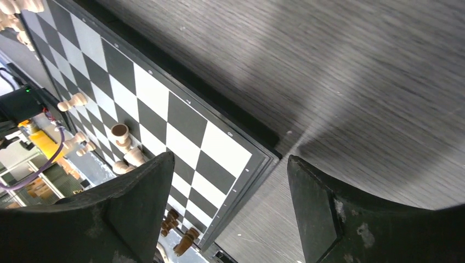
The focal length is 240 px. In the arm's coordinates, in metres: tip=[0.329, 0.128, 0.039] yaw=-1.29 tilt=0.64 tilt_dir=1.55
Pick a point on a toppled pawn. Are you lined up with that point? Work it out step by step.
Toppled pawn: at (78, 101)
Spot straight below the gripper: (236, 151)
Error right in the image ~ -0.222 m
Error up in the image ~ -0.042 m (measured parallel to the ground, though from here the point appears above the landing spot)
Image right, in the arm's axes = (cos(yaw), sin(yaw)) = (cos(-1.29), sin(-1.29)) = (0.277, -0.961)
Image up, in the arm's axes = (-sin(yaw), cos(yaw)) = (0.961, 0.277)
Move = error right * image right + error up * image up = -0.222 * (0.277, -0.961) + (-0.042) * (0.961, 0.277) = (-0.102, 0.202) m
Target = tip + move = (0.329, 0.128) + (-0.102, 0.202) = (0.227, 0.330) m
Distance to move = sqrt((-0.102)**2 + 0.202**2) = 0.226 m
Lined up (within 0.02 m)? 0.226 >= 0.02, so no
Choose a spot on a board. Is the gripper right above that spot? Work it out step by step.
Board: at (96, 65)
Spot straight below the gripper: (236, 151)
Error right in the image ~ -0.150 m
Error up in the image ~ 0.019 m
Image right, in the arm's axes = (cos(yaw), sin(yaw)) = (cos(-1.29), sin(-1.29)) = (0.277, -0.961)
Image up, in the arm's axes = (-sin(yaw), cos(yaw)) = (0.961, 0.277)
Move = error right * image right + error up * image up = -0.150 * (0.277, -0.961) + 0.019 * (0.961, 0.277) = (-0.023, 0.149) m
Target = tip + move = (0.329, 0.128) + (-0.023, 0.149) = (0.306, 0.277) m
Distance to move = sqrt((-0.023)**2 + 0.149**2) = 0.151 m
Lined up (within 0.02 m)? 0.151 >= 0.02, so no
